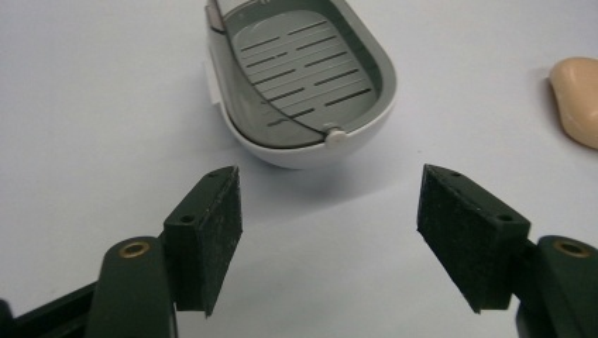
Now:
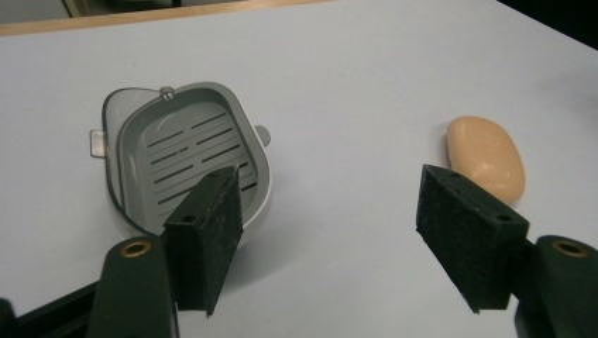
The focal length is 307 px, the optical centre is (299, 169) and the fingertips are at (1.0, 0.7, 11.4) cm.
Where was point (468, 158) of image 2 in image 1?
[582, 98]
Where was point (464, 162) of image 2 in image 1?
[578, 103]
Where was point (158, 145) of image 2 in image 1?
[253, 50]
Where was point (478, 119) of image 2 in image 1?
[590, 60]
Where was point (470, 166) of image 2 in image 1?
[586, 106]
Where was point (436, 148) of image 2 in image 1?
[537, 92]
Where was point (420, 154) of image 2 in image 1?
[519, 96]
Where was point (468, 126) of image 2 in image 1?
[579, 67]
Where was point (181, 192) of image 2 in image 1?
[283, 95]
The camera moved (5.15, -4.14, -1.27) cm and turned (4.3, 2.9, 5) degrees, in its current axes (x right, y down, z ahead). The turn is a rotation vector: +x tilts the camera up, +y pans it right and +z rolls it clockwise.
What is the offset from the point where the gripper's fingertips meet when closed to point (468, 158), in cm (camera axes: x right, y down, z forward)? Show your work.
Match in image 1: (582, 98)
Lens distortion: small
With the camera's turn undone = (582, 98) rotated by (-4.3, -2.9, -5) degrees = (544, 102)
Shift in x = 544 − 468 = 76 px
Pixels from centre = 544 − 299 = 245 px
Depth = (focal length × move right − pixels from centre × move ahead) ÷ shift = (307 × 5.15 − 245 × (-1.27)) ÷ 76 = (1581.05 − (-311.15)) ÷ 76 = 1892.2 ÷ 76 = 24.9 cm
Right of the camera = (x − centre x) × depth ÷ focal length = (468 − 299) × 24.9 ÷ 307 = 13.7 cm
Down from the camera = (y − centre y) × depth ÷ focal length = (158 − 169) × 24.9 ÷ 307 = -0.9 cm
From the fingertips = (right, down, depth) − fingertips = (13.7, -0.9, 24.9) − (1.0, 0.7, 11.4) = (12.7, -1.6, 13.5) cm
Between the fingers? no
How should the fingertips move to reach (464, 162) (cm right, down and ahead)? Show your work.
Match in image 1: (578, 103)
Lens distortion: small
With the camera's turn undone = (578, 103) rotated by (-4.3, -2.9, -5) degrees = (542, 107)
Shift in x = 542 − 464 = 78 px
Pixels from centre = 542 − 299 = 243 px
Depth = (focal length × move right − pixels from centre × move ahead) ÷ shift = (307 × 5.15 − 243 × (-1.27)) ÷ 78 = (1581.05 − (-308.61)) ÷ 78 = 1889.66 ÷ 78 = 24.2 cm
Right of the camera = (x − centre x) × depth ÷ focal length = (464 − 299) × 24.2 ÷ 307 = 13.0 cm
Down from the camera = (y − centre y) × depth ÷ focal length = (162 − 169) × 24.2 ÷ 307 = -0.6 cm
From the fingertips = (right, down, depth) − fingertips = (13.0, -0.6, 24.2) − (1.0, 0.7, 11.4) = (12.0, -1.3, 12.8) cm
Between the fingers? no
